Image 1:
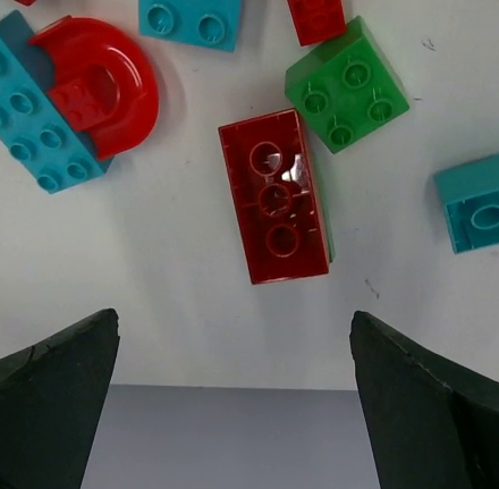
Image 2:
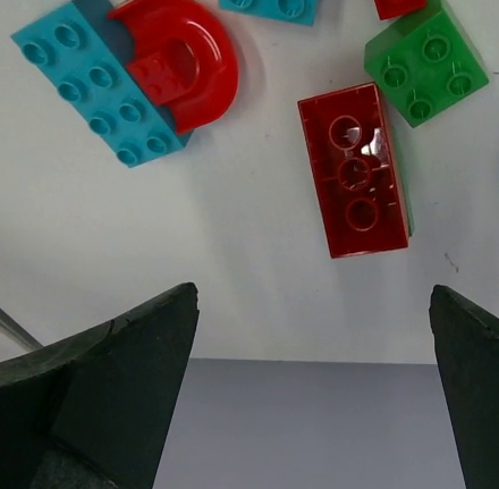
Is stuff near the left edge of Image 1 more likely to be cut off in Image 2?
No
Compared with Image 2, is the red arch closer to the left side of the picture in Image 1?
Yes
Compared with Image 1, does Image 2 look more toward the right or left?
Left
